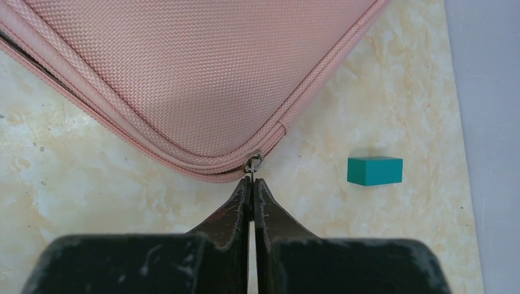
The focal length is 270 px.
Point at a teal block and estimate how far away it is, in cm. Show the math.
Position in the image: (374, 170)
Edge pixels: (347, 171), (402, 171)
Apparent size = 402 − 347 = 55 px
Real size ≈ 5.5 cm
Depth = focal length × real size / apparent size = 270 × 5.5 / 55 = 27.0 cm
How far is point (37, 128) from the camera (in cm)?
16.8
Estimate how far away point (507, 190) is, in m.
0.324
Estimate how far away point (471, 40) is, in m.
0.304
